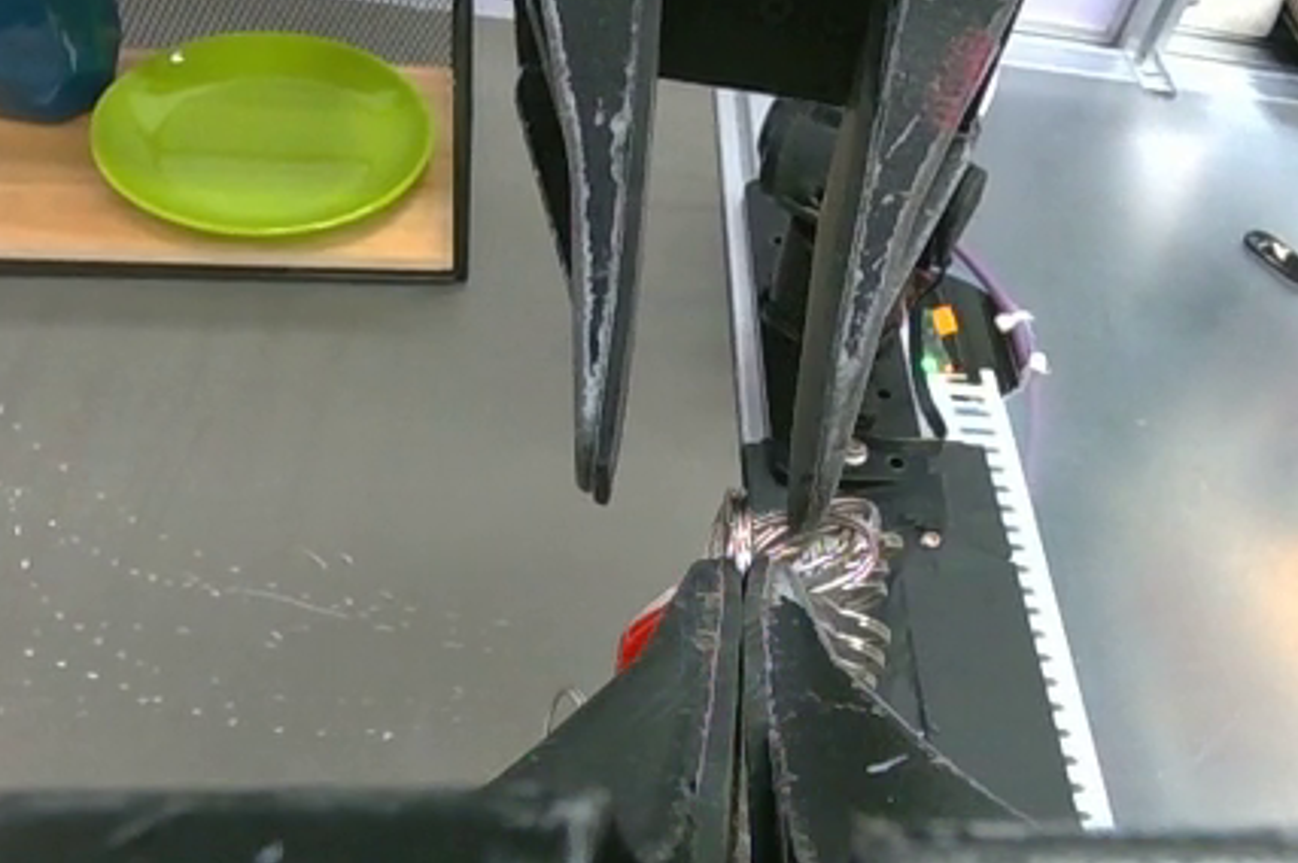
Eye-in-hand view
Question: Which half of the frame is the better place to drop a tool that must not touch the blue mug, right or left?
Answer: right

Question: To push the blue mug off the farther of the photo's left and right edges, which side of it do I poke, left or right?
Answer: left

